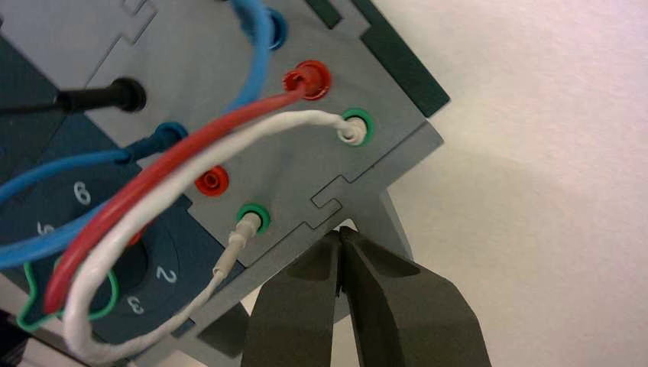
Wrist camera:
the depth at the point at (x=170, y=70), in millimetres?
120 mm.
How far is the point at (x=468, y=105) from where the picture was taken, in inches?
7.3 in.
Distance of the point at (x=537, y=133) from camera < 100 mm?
No.
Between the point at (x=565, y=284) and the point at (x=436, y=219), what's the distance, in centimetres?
10.0 cm.
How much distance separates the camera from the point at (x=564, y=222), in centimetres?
20.3 cm.
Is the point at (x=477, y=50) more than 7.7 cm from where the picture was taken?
Yes.
